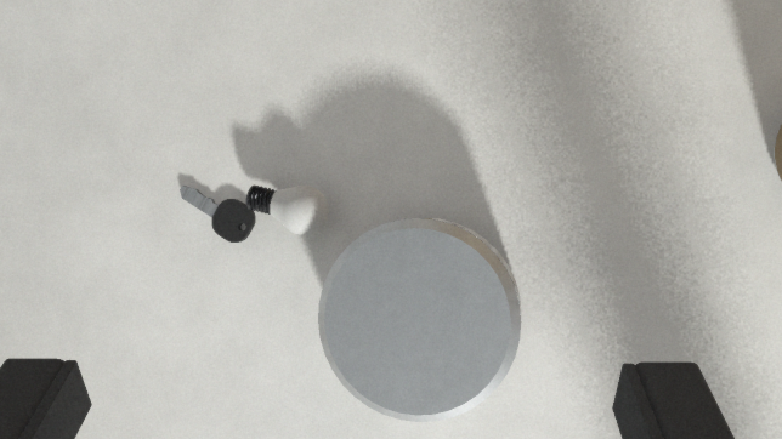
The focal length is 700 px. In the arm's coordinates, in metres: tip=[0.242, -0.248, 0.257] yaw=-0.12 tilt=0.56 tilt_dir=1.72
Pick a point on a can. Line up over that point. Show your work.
Can: pixel (420, 319)
Going straight down, the gripper lands at: (447, 290)
Gap right in the image: about -0.012 m
Gap up in the image: about -0.011 m
Image right, in the arm's axes = (cos(yaw), sin(yaw)) = (cos(-0.12), sin(-0.12)) = (0.993, -0.120)
Image up, in the arm's axes = (-sin(yaw), cos(yaw)) = (0.120, 0.993)
Move = gap right * image right + gap up * image up = -0.012 * (0.993, -0.120) + (-0.011) * (0.120, 0.993) = (-0.013, -0.009) m
New position = tip + move = (0.242, -0.248) + (-0.013, -0.009) = (0.229, -0.257) m
Distance to move = sqrt((-0.013)^2 + (-0.009)^2) = 0.016 m
Lined up already (within 0.02 m)? 0.016 < 0.02, so yes
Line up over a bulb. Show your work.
Bulb: pixel (292, 206)
Going straight down, the gripper lands at: (447, 290)
Gap right in the image: about -0.071 m
Gap up in the image: about 0.035 m
Image right, in the arm's axes = (cos(yaw), sin(yaw)) = (cos(-0.12), sin(-0.12)) = (0.993, -0.120)
Image up, in the arm's axes = (-sin(yaw), cos(yaw)) = (0.120, 0.993)
Move = gap right * image right + gap up * image up = -0.071 * (0.993, -0.120) + 0.035 * (0.120, 0.993) = (-0.066, 0.043) m
New position = tip + move = (0.242, -0.248) + (-0.066, 0.043) = (0.176, -0.205) m
Distance to move = sqrt((-0.066)^2 + 0.043^2) = 0.079 m
Lined up already (within 0.02 m)? 0.079 >= 0.02, so no
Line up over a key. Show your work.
Key: pixel (222, 215)
Going straight down, the gripper lands at: (447, 290)
Gap right in the image: about -0.111 m
Gap up in the image: about 0.031 m
Image right, in the arm's axes = (cos(yaw), sin(yaw)) = (cos(-0.12), sin(-0.12)) = (0.993, -0.120)
Image up, in the arm's axes = (-sin(yaw), cos(yaw)) = (0.120, 0.993)
Move = gap right * image right + gap up * image up = -0.111 * (0.993, -0.120) + 0.031 * (0.120, 0.993) = (-0.107, 0.044) m
New position = tip + move = (0.242, -0.248) + (-0.107, 0.044) = (0.135, -0.204) m
Distance to move = sqrt((-0.107)^2 + 0.044^2) = 0.116 m
Lined up already (within 0.02 m)? 0.116 >= 0.02, so no
